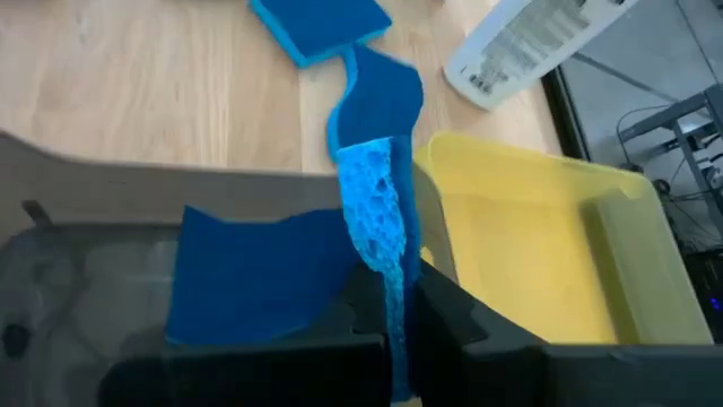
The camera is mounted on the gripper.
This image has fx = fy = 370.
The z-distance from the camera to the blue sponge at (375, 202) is 9.0cm.
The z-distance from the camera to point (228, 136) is 22.9cm.
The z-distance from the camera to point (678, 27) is 364.5cm.
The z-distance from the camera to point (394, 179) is 9.0cm.
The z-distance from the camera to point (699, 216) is 236.4cm.
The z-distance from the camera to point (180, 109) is 22.0cm.
